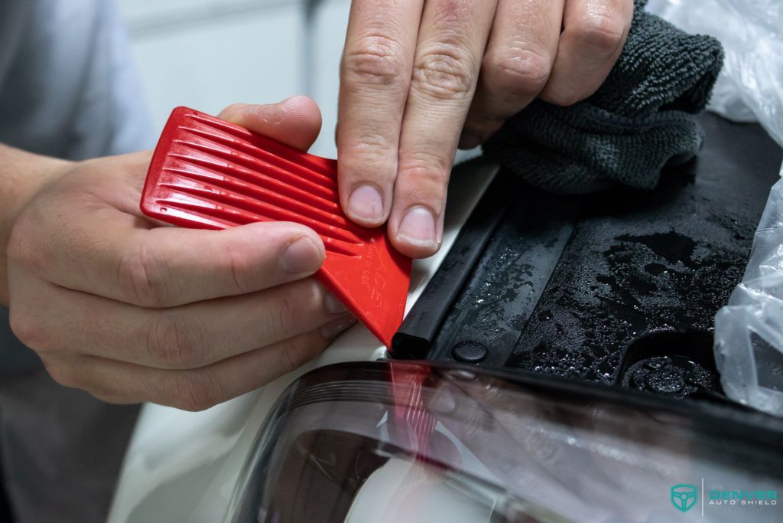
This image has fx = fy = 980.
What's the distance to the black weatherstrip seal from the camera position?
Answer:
293 millimeters.
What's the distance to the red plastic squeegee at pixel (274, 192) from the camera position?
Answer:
272 millimeters.
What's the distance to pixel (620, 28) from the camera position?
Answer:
300 millimeters.
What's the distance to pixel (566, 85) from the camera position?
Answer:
306 millimeters.
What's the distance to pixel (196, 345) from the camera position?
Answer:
275 millimeters.
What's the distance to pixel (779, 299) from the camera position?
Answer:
258 millimeters.
